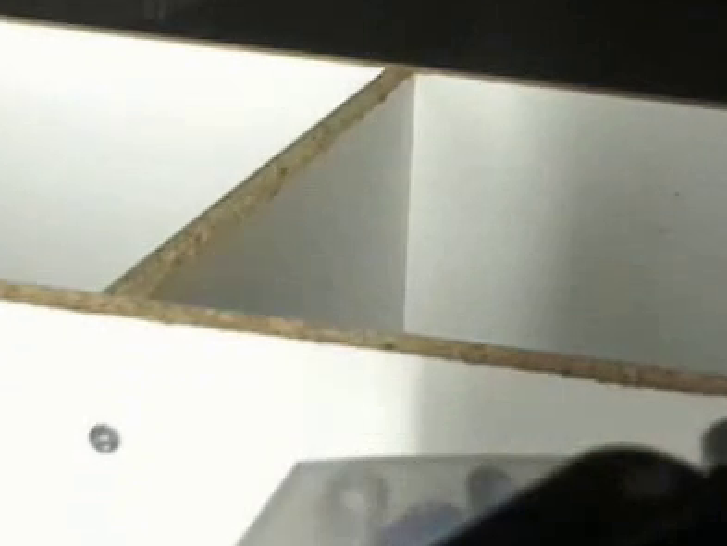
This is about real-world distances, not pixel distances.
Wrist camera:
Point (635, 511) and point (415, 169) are 20 inches apart.
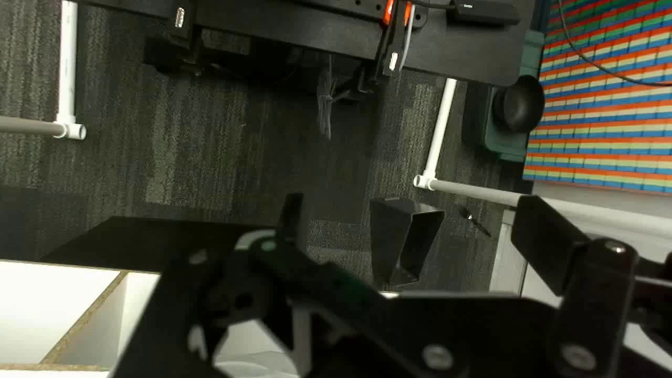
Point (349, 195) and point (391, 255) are 10 inches apart.
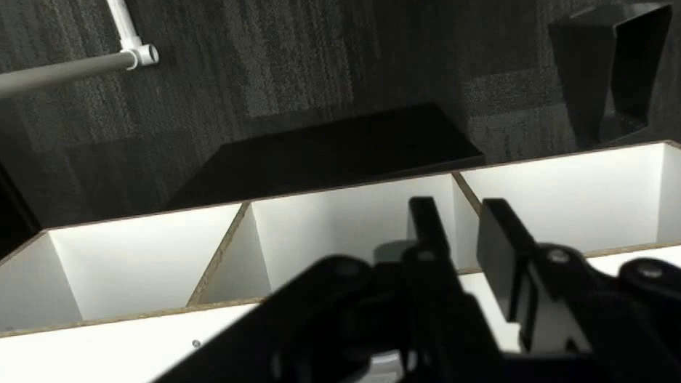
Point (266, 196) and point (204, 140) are 21 inches apart.
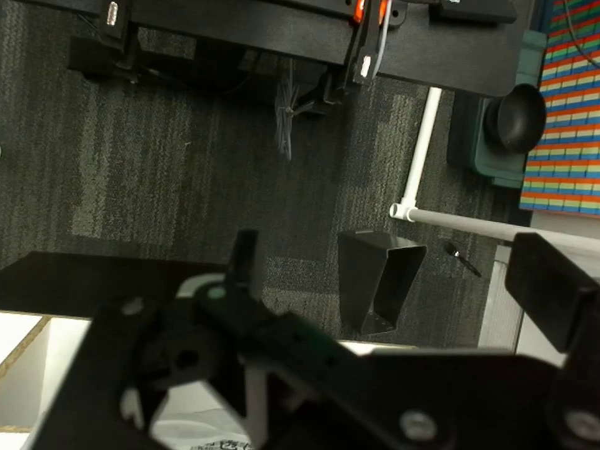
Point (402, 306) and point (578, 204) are 19 inches apart.
